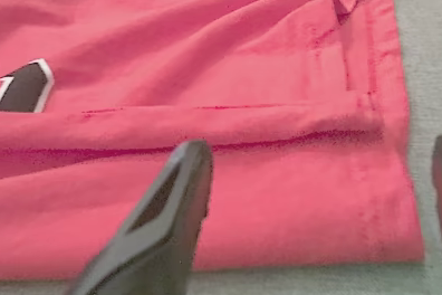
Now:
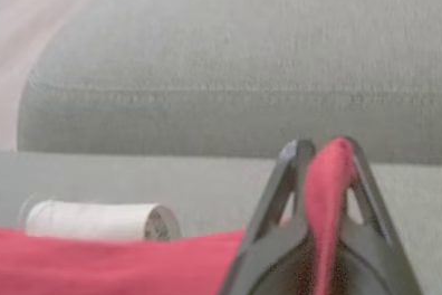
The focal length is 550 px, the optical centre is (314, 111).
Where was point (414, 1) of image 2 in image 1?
out of view
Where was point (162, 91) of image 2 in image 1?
out of view
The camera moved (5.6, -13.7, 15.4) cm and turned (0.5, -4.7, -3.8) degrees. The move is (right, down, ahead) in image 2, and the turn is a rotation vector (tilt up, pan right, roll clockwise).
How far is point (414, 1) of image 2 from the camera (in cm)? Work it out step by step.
In image 1: out of view, so can't triangulate
Estimated depth ≈ 42.8 cm
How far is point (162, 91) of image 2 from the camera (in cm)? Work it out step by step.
In image 1: out of view, so can't triangulate
Estimated depth ≈ 40.3 cm
